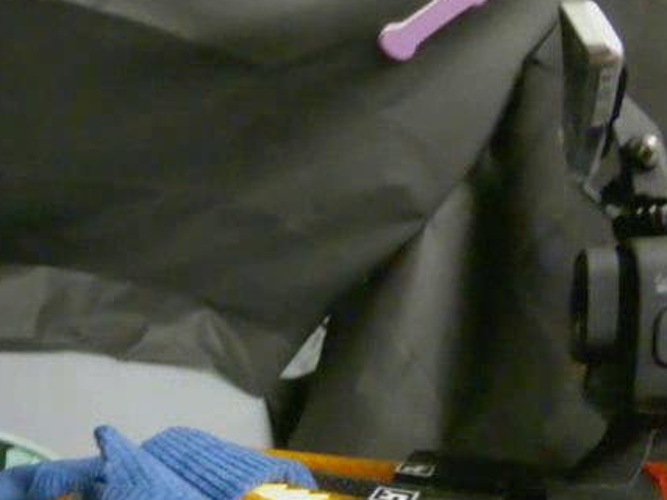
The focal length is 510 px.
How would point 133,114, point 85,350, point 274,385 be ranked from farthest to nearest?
point 274,385 > point 85,350 > point 133,114

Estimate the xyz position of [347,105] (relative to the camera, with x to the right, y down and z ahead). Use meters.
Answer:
(0.038, -0.260, 0.788)

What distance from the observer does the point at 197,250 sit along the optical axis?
3.010ft

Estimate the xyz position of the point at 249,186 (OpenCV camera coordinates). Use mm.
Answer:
(-139, -121, 835)

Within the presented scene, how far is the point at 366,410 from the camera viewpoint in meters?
1.145

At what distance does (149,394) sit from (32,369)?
0.329m

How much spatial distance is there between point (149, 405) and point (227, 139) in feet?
2.863

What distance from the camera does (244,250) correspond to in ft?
3.143

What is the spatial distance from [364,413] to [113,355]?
0.650 m

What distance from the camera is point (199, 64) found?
611mm

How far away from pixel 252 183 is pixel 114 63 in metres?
0.341

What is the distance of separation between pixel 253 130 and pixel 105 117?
0.747 ft

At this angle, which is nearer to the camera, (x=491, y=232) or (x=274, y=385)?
(x=491, y=232)

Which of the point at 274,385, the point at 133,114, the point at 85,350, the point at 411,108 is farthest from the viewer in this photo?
the point at 274,385

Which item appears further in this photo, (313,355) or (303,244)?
(313,355)

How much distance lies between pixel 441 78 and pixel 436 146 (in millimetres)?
159

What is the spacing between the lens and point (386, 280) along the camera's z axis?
113.5 centimetres

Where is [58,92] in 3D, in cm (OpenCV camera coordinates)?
(-32.7, -23.8, 53.7)

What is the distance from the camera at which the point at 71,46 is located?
0.499 meters

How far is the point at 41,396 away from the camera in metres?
1.034

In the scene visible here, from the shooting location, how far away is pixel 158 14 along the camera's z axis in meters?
0.527

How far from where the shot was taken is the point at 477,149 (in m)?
1.005

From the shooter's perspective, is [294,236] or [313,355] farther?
[313,355]
